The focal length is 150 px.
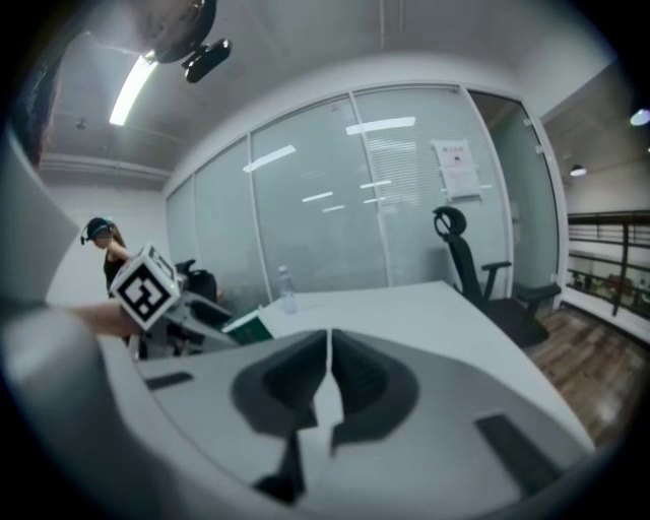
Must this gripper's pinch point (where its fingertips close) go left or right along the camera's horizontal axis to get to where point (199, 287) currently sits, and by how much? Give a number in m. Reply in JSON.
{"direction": "left", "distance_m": 0.704}

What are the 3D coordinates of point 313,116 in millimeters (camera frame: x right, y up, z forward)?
(-135, 1278, 1086)

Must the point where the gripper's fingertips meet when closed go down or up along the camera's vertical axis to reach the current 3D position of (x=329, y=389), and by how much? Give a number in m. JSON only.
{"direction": "down", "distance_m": 0.245}

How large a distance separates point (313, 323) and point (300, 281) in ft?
2.438

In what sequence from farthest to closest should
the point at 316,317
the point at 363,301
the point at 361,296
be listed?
the point at 361,296
the point at 363,301
the point at 316,317

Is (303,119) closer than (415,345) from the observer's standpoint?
No

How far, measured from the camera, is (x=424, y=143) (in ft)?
2.936

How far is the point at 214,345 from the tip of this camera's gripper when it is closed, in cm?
16.0

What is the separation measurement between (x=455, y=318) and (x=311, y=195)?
1.196 meters

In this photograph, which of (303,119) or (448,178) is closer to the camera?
(448,178)

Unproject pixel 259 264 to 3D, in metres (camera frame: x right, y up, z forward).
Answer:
(-0.667, -0.069, 1.405)

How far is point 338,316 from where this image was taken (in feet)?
2.035

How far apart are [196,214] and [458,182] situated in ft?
9.276

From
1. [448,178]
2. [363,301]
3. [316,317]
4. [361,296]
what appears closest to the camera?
[316,317]

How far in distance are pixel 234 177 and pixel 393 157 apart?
5.130 ft

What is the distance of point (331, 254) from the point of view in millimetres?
1200

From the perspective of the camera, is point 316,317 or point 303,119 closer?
point 316,317

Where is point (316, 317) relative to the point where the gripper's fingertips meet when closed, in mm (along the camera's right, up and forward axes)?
(-45, -211, 536)

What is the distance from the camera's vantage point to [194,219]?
1.648m

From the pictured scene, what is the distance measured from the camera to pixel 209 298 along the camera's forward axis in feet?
2.110

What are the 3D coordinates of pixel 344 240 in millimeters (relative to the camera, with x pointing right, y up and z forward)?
(127, 132, 1158)

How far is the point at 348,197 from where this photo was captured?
3.635 ft

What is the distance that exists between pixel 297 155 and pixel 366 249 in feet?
3.267

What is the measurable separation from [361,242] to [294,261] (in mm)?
589

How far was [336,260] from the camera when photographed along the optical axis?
119.4cm

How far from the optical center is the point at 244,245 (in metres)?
1.431

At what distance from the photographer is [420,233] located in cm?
100.3
